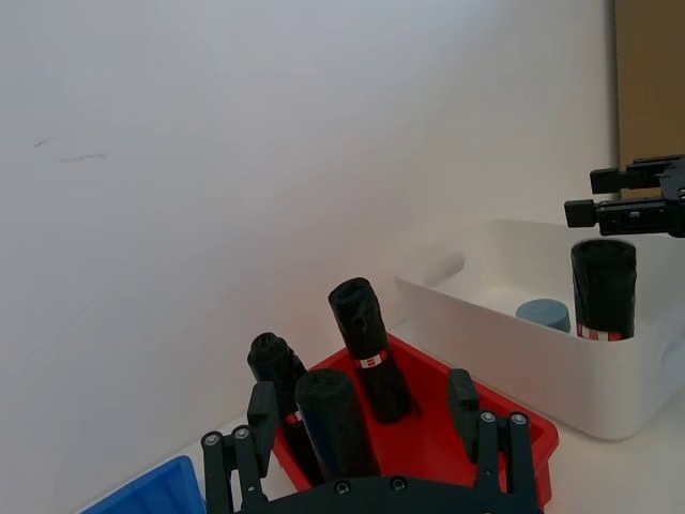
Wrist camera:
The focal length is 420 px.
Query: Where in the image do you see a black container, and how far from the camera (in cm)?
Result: (334, 423), 28 cm
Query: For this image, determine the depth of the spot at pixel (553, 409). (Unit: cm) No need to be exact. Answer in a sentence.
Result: The range from the camera to the spot at pixel (553, 409) is 38 cm.
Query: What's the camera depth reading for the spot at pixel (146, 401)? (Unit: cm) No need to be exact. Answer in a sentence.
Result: The scene depth at the spot at pixel (146, 401) is 48 cm.
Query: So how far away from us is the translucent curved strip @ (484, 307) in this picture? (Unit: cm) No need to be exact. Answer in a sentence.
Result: I don't see any translucent curved strip in this image.
